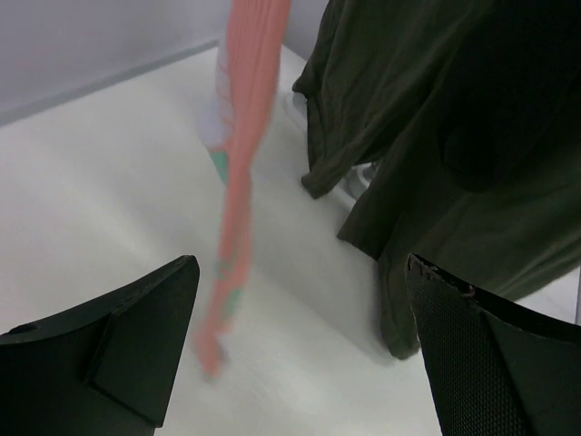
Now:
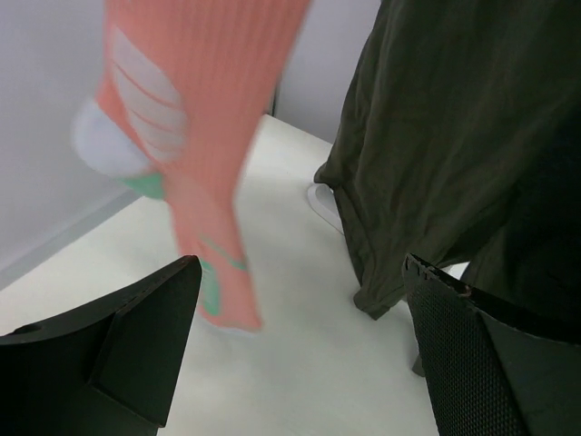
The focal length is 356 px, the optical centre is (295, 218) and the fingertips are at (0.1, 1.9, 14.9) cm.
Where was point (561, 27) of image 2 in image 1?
out of view
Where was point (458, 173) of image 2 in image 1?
[392, 77]
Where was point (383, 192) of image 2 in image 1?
[337, 96]
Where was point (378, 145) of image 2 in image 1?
[342, 53]
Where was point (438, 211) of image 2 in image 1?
[375, 109]
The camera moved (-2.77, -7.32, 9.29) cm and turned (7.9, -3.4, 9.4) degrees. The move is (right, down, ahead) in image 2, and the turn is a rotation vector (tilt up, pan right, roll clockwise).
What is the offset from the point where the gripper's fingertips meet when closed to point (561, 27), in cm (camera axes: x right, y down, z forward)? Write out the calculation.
In image 1: out of view, so can't triangulate
Estimated depth ≈ 19.1 cm
Right of the camera ≈ 14.5 cm
Down from the camera ≈ -10.4 cm
Offset = (right, down, depth) − fingertips = (14.5, -10.4, 19.1) − (0.1, 1.9, 14.9) = (14.4, -12.3, 4.2) cm
Would the fingertips close on that exact spot? no
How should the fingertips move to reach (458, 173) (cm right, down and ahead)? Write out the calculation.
In image 1: (392, 77)
Lens distortion: small
Without the rotation = (392, 77) rotated by (-7.9, 3.4, -9.4) degrees = (390, 114)
Shift in x = 390 − 458 = -68 px
Pixels from centre = 390 − 295 = 95 px
Depth = (focal length × move right − pixels from centre × move ahead) ÷ shift = (356 × (-2.77) − 95 × 9.29) ÷ (-68) = (-986.12 − 882.55) ÷ (-68) = -1868.67 ÷ (-68) = 27.5 cm
Right of the camera ≈ 12.8 cm
Down from the camera ≈ -3.5 cm
Offset = (right, down, depth) − fingertips = (12.8, -3.5, 27.5) − (0.1, 1.9, 14.9) = (12.7, -5.4, 12.6) cm
Would the fingertips close on that exact spot? no
